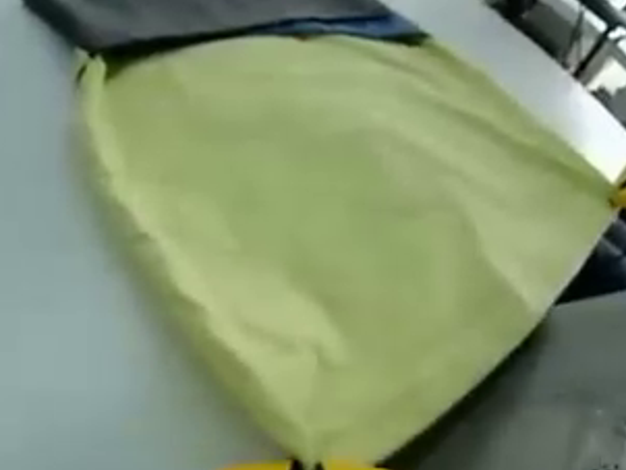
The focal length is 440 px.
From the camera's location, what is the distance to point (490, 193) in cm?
25.4

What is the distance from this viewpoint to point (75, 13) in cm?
24.2

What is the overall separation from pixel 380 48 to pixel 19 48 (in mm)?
271

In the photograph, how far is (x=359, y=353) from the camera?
162mm

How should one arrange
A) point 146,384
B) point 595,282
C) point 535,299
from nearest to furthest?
point 146,384 → point 535,299 → point 595,282

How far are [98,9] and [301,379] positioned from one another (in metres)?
0.28

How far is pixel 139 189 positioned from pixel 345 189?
3.86 inches

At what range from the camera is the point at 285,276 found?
0.578 ft

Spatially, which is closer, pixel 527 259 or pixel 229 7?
pixel 527 259

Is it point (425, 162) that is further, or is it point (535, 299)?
point (425, 162)

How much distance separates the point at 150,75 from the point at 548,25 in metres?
2.46

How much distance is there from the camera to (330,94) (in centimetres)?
26.9

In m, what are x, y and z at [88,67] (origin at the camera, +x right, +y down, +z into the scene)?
(-0.128, -0.100, 0.218)

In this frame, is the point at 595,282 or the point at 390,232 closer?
the point at 390,232

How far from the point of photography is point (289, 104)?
9.80 inches

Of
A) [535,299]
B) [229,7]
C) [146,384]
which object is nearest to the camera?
[146,384]

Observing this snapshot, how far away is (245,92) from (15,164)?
0.437ft

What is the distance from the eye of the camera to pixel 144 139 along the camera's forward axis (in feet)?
0.67

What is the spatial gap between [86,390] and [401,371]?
116 mm

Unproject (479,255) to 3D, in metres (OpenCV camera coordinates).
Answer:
(0.085, 0.009, 0.212)

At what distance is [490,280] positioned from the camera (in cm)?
20.4

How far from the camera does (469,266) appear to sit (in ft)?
0.68

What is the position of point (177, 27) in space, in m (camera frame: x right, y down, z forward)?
(-0.090, -0.142, 0.265)
